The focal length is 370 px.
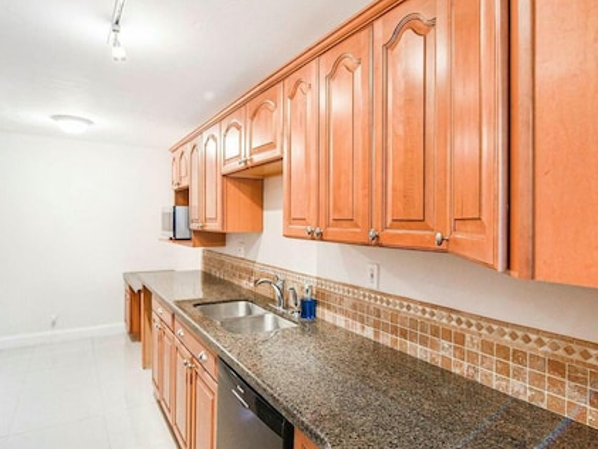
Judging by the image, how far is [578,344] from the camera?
3.53 feet

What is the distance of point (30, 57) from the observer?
77.4 inches

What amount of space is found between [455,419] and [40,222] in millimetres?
4449

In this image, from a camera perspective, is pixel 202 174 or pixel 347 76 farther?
pixel 202 174

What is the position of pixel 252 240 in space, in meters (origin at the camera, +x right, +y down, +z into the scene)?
(-0.38, 0.13, 2.89)

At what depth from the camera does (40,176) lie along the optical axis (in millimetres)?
3967

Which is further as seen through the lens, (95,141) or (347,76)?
(95,141)

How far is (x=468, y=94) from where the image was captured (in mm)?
916

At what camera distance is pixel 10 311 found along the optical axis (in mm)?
3821

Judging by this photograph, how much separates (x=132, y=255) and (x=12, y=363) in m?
1.59

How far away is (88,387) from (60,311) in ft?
4.73

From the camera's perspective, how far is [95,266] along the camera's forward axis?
14.1 ft

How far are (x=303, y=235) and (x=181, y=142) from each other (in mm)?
2270

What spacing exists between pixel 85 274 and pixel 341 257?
3573 mm

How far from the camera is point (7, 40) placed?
176 cm

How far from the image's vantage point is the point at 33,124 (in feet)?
11.3

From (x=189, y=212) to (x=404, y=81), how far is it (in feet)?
8.12

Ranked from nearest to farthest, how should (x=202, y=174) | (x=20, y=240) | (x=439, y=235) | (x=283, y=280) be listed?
(x=439, y=235), (x=283, y=280), (x=202, y=174), (x=20, y=240)

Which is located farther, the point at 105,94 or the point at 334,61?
the point at 105,94

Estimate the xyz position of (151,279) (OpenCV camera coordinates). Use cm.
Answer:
(-141, 52, 344)

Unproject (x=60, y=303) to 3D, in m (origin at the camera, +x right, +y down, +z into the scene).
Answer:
(-2.73, 0.90, 4.08)

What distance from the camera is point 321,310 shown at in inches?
81.4

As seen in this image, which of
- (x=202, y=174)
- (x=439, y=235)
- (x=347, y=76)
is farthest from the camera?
(x=202, y=174)
